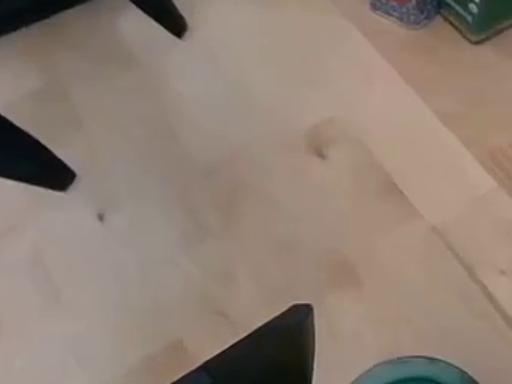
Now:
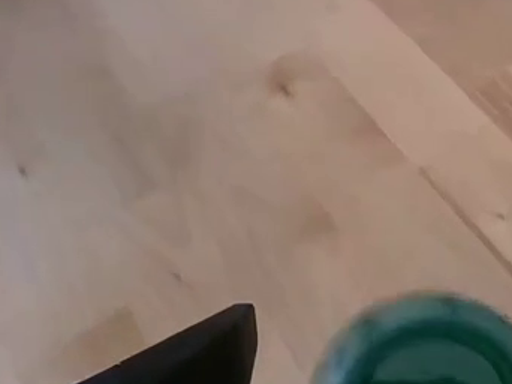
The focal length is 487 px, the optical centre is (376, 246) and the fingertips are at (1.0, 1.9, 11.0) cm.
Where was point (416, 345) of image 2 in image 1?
out of view
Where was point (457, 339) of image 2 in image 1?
out of view
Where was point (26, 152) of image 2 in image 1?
[104, 200]
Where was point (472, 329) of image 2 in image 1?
out of view
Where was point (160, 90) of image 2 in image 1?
[216, 151]
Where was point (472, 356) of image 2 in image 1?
out of view
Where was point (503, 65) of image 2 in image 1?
out of view
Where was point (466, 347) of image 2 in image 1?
out of view
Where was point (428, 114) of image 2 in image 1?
[443, 178]
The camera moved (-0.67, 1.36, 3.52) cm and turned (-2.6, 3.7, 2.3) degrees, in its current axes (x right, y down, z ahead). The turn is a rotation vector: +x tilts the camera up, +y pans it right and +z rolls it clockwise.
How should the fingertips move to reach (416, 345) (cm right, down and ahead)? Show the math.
In image 1: out of view, so can't triangulate
Estimated depth: about 9.1 cm
Right of the camera = (x - centre x) * depth / focal length = (416 - 376) * 9.1 / 487 = 0.7 cm
Down from the camera = (y - centre y) * depth / focal length = (345 - 246) * 9.1 / 487 = 1.8 cm
Offset = (right, down, depth) - fingertips = (0.7, 1.8, 9.1) - (1.0, 1.9, 11.0) = (-0.3, -0.1, -1.9) cm
Would the fingertips close on that exact spot? yes
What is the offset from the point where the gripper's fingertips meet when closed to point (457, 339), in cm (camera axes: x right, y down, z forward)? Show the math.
In image 1: out of view, so can't triangulate
Estimated depth: about 9.1 cm
Right of the camera = (x - centre x) * depth / focal length = (457 - 376) * 9.1 / 487 = 1.5 cm
Down from the camera = (y - centre y) * depth / focal length = (339 - 246) * 9.1 / 487 = 1.7 cm
Offset = (right, down, depth) - fingertips = (1.5, 1.7, 9.1) - (1.0, 1.9, 11.0) = (0.5, -0.2, -1.9) cm
Would the fingertips close on that exact spot? yes
